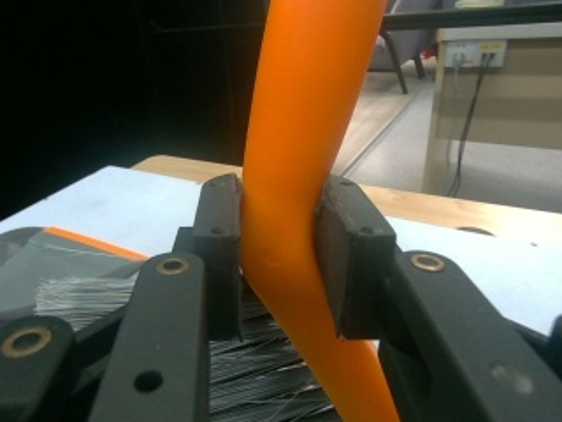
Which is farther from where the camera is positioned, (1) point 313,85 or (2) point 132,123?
(2) point 132,123

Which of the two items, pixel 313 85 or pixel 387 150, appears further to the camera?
pixel 387 150

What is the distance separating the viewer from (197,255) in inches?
2.88

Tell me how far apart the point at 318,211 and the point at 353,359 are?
4.2 centimetres

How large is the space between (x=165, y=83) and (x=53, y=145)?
487mm

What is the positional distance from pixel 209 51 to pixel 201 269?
1433mm

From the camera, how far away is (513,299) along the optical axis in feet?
1.050

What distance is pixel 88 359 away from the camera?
6.4 cm

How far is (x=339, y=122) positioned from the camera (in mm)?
85

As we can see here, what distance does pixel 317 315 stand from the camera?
101 millimetres

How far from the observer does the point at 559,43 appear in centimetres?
121.6

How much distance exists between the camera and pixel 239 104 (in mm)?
1450

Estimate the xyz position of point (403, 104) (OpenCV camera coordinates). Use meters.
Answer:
(0.944, -0.830, 3.062)

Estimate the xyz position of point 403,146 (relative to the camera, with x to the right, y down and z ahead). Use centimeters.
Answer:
(71.7, -38.1, 233.1)

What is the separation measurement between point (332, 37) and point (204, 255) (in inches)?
1.96

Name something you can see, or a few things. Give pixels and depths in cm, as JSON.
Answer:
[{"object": "grey dustpan", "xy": [9, 271], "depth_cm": 38.9}]

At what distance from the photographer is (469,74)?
1.369 meters

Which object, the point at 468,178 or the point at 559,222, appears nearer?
the point at 559,222
